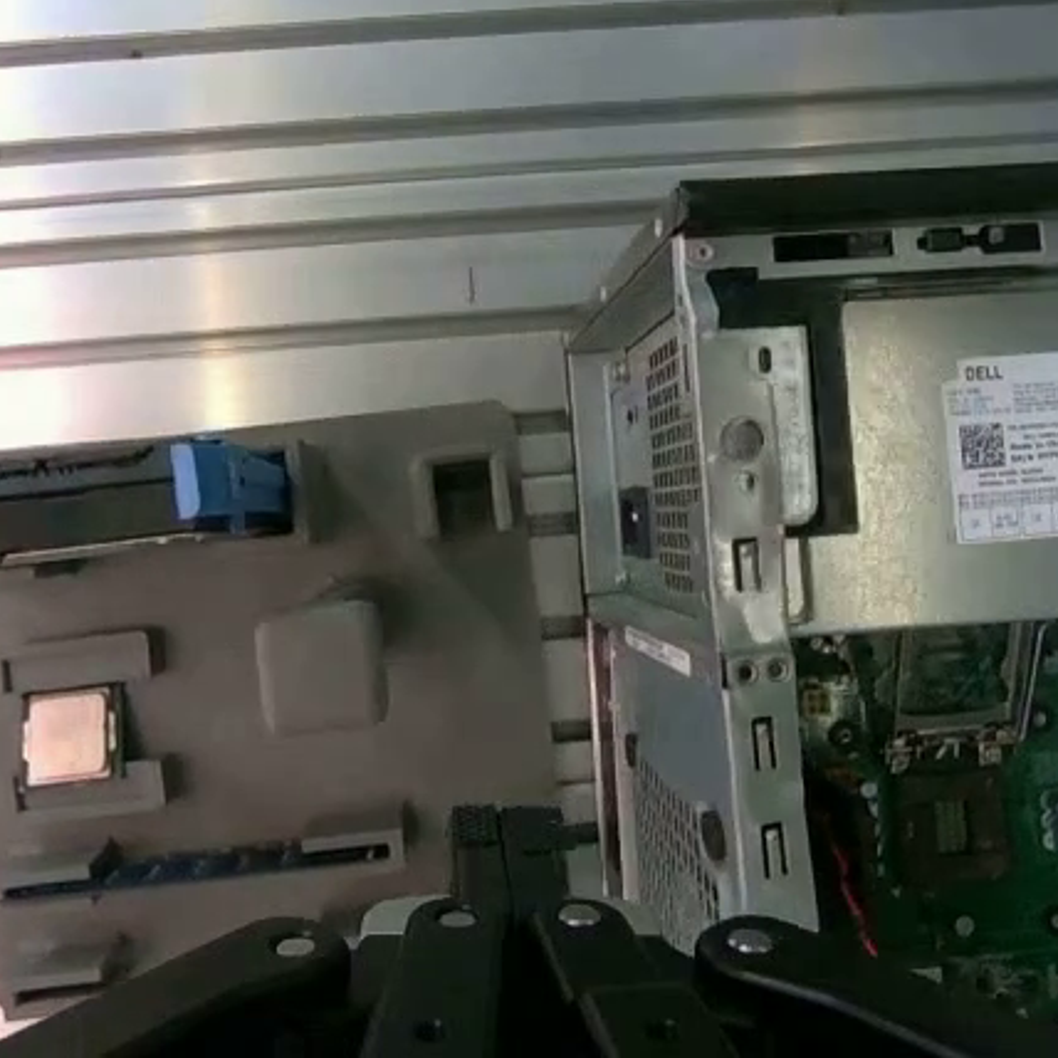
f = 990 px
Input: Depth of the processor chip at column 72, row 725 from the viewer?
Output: about 14.0 in
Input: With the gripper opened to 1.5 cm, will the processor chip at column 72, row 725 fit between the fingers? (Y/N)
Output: N
